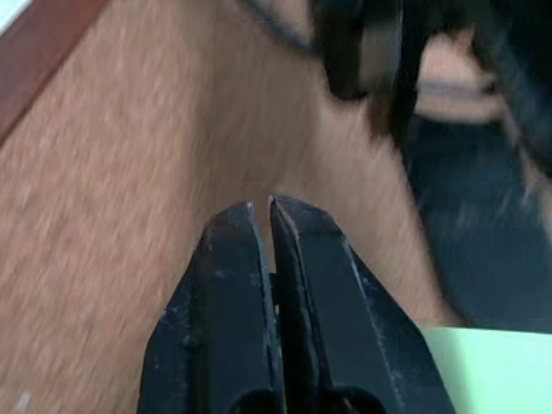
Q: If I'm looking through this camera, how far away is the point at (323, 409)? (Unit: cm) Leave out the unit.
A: 6.5
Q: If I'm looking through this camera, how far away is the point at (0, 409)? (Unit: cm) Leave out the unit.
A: 11.1
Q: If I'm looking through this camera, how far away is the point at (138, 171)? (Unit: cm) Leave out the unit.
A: 15.4
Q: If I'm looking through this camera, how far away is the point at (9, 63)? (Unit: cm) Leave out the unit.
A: 14.2
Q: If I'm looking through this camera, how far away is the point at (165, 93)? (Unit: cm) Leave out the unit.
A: 17.2
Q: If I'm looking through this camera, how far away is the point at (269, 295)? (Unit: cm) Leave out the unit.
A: 7.2
